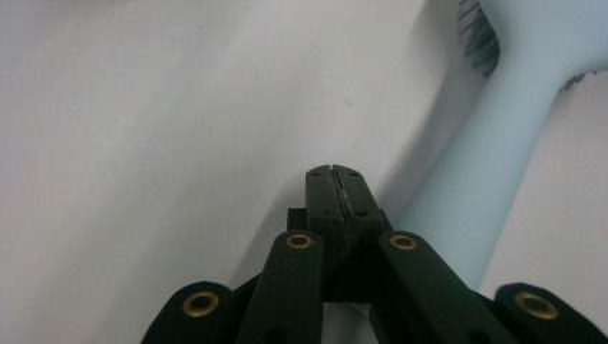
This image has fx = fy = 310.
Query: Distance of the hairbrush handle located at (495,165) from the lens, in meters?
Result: approximately 0.101 metres
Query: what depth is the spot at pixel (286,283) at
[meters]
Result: approximately 0.055 metres
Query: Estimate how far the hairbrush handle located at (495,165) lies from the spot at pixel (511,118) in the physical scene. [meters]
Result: approximately 0.017 metres
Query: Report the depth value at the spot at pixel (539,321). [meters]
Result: approximately 0.049 metres
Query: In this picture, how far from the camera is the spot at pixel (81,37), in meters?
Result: approximately 0.141 metres
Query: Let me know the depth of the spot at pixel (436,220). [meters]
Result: approximately 0.096 metres
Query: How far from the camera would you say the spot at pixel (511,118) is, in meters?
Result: approximately 0.102 metres
